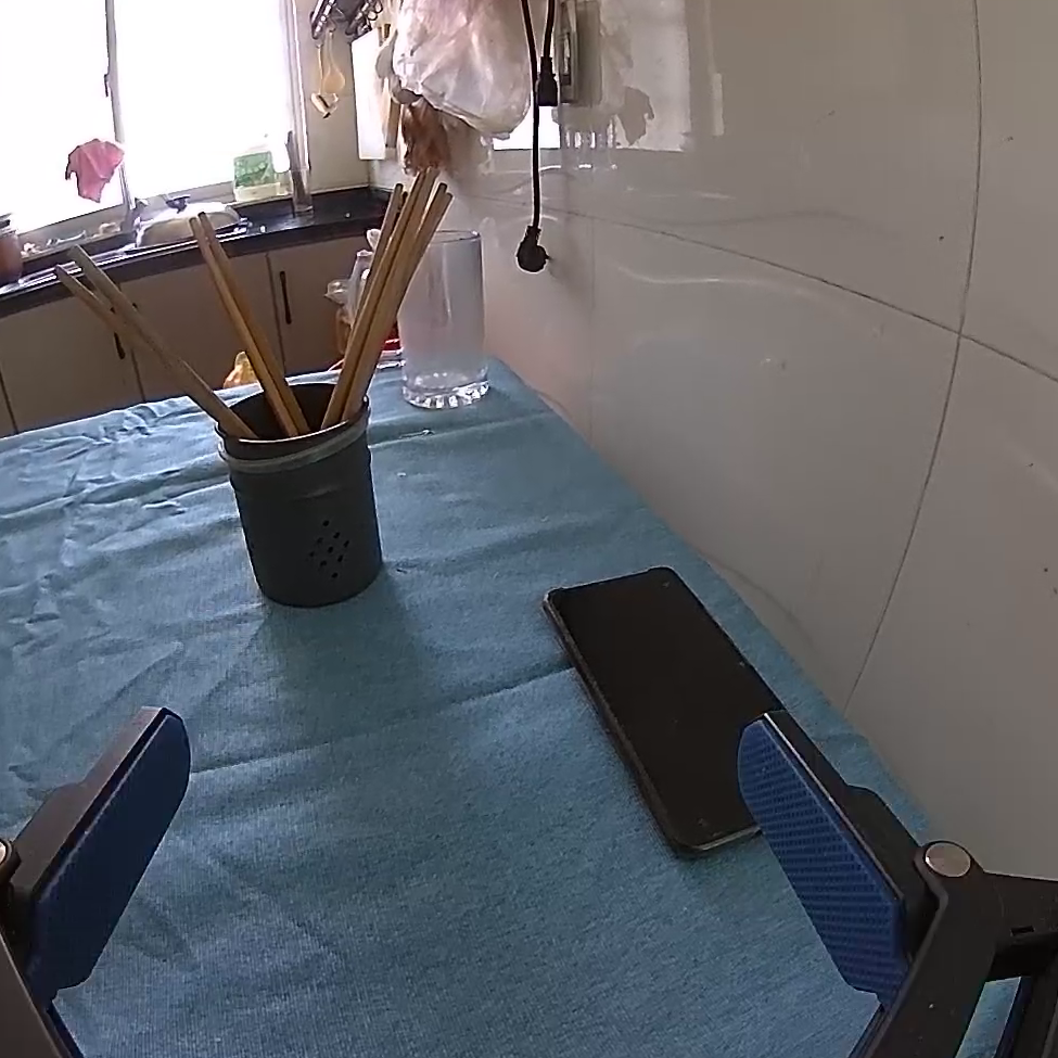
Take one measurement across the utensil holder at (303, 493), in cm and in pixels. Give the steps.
Real span: about 7.1 cm
Edges: (236, 504), (372, 491)
Apparent span = sqrt((372 - 236)^2 + (504 - 491)^2) = 137 px
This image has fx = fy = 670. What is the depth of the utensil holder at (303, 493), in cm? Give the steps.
Depth = focal length * real span / apparent span = 670 * 7.1 / 137 = 34.7 cm
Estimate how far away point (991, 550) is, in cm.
28.0
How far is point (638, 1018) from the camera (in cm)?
16.3
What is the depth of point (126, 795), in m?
0.082
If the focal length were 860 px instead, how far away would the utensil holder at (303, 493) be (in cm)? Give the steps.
Depth = focal length * real span / apparent span = 860 * 7.1 / 137 = 44.6 cm
